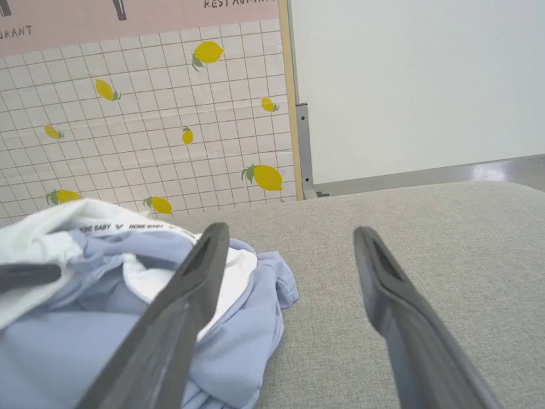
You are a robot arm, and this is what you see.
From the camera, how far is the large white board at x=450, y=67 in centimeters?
~101.8 cm
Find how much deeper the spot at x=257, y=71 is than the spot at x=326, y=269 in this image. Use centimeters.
~53.1 cm
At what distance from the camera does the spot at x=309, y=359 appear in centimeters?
~22.6 cm
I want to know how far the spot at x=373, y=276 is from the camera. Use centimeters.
~8.8 cm
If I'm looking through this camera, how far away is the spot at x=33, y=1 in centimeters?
~74.7 cm
